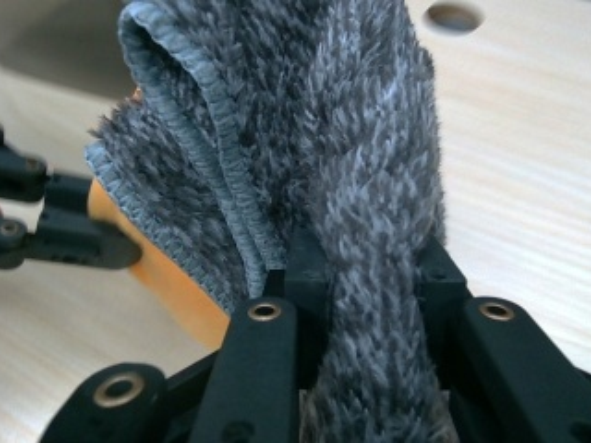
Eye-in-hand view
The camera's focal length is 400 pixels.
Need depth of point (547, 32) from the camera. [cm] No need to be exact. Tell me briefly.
About 33 centimeters.
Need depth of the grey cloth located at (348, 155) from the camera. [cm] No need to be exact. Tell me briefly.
About 8 centimeters.
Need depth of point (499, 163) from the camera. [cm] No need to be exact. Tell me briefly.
About 26 centimeters.
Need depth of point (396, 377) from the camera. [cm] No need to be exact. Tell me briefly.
About 7 centimeters.
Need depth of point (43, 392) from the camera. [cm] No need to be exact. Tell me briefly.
About 20 centimeters.
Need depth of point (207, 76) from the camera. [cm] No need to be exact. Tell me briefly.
About 9 centimeters.
